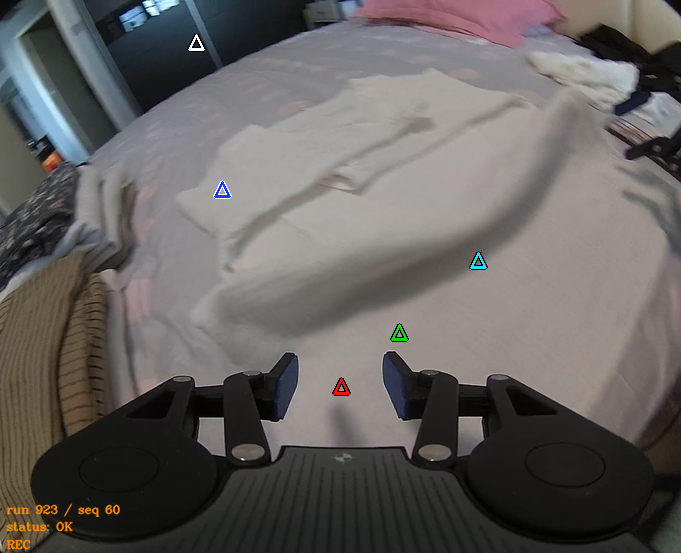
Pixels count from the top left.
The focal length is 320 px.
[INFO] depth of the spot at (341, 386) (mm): 213
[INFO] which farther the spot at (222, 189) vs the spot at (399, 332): spot at (222, 189)
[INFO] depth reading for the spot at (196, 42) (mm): 1623
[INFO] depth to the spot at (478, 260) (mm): 242
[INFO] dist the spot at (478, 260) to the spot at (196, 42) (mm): 2499
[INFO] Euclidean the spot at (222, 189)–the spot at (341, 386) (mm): 327
